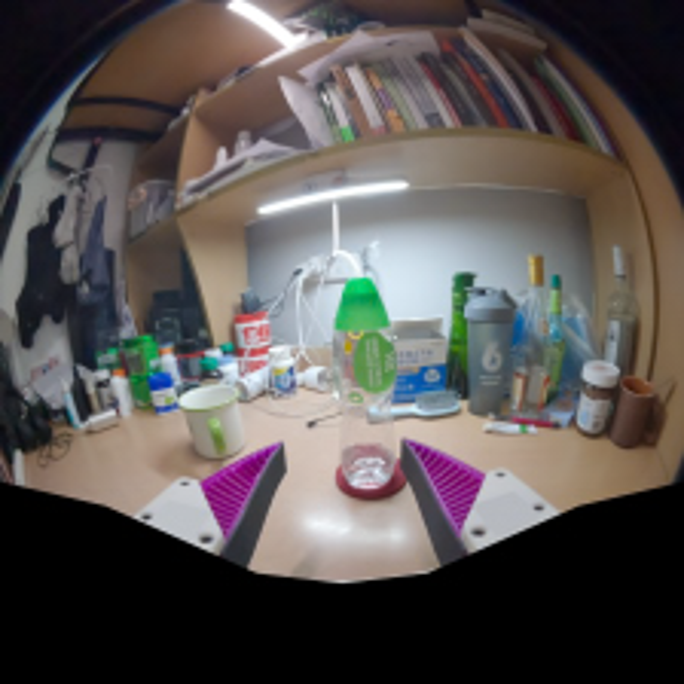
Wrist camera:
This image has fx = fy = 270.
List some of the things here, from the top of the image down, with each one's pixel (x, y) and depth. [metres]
1. gray shaker bottle: [490, 312]; 0.369 m
2. green glass bottle: [554, 337]; 0.364 m
3. blue and white box: [422, 349]; 0.486 m
4. clear plastic bottle: [364, 355]; 0.238 m
5. green glass bottle: [456, 367]; 0.503 m
6. white enamel mug: [212, 413]; 0.320 m
7. red round coaster: [395, 483]; 0.273 m

